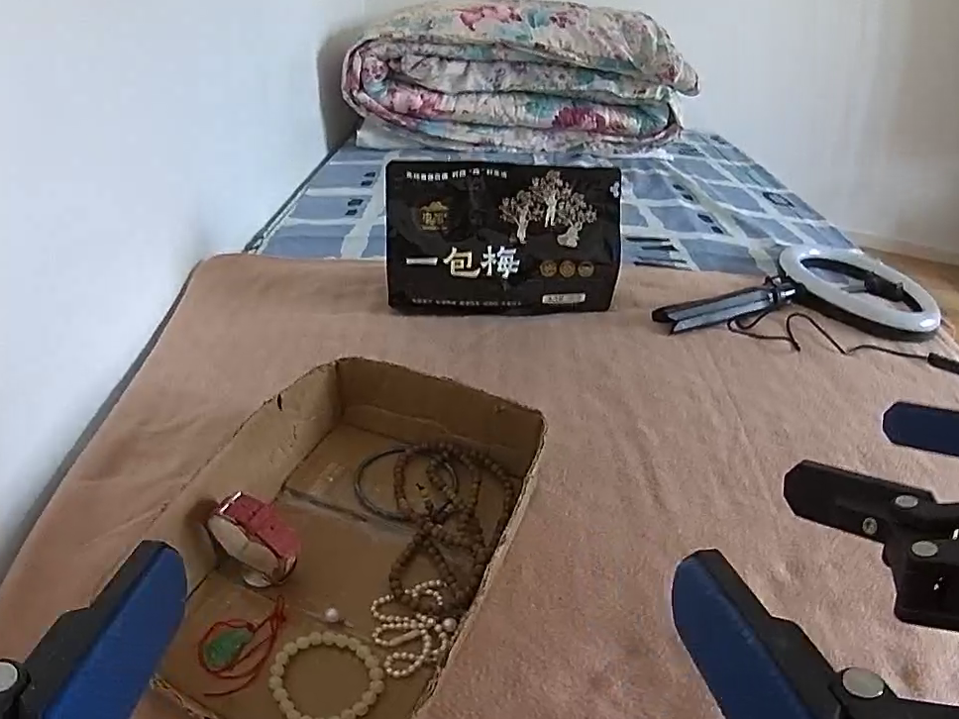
Operator: which is longer irl, the pink watch or the black printed pouch
Robot: the black printed pouch
Operator: Which horizontal direction in the frame leads the black printed pouch to the pink watch?
Robot: left
Operator: To head to the pink watch, should the black printed pouch move down or up in the image?
Robot: down
Operator: Is the black printed pouch closer to the camera or farther from it than the pink watch?
Robot: farther
